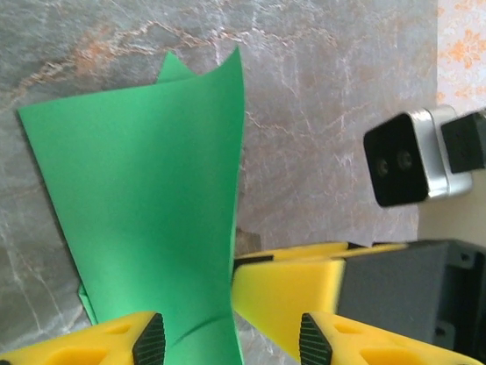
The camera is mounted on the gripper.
How far left/right must the TCP travel to sit in line with the paper at pixel (152, 207), in centimetres? Leave out the unit. Count right as positive. Answer: -2.9
After a 5.9 cm push forward along its pointing axis, is the end effector still shy of the paper at pixel (152, 207)? True or false? Answer: False.
